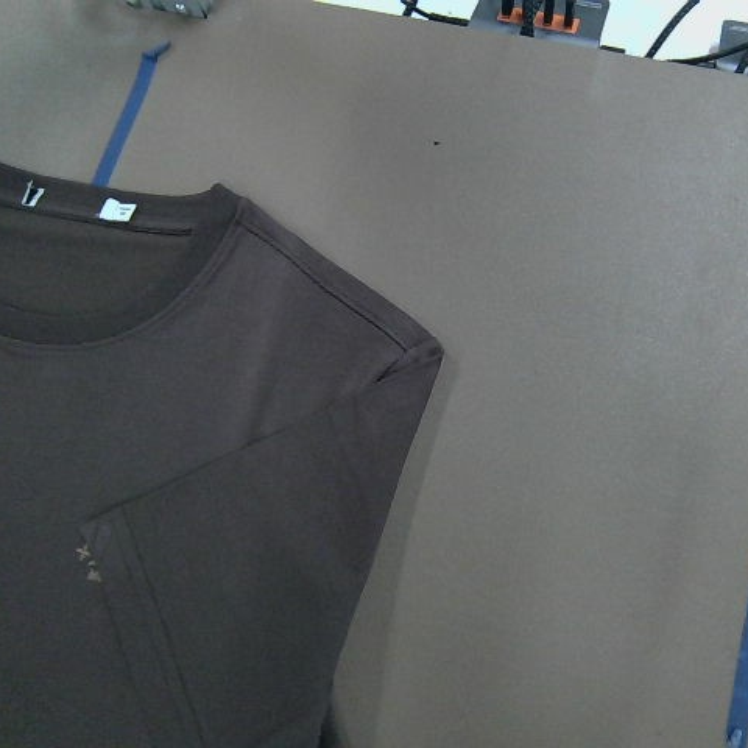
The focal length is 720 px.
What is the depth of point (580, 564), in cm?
34.9
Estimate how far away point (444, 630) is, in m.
0.35
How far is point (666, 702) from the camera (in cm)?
33.1
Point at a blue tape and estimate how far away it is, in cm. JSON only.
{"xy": [150, 58], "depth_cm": 43.7}
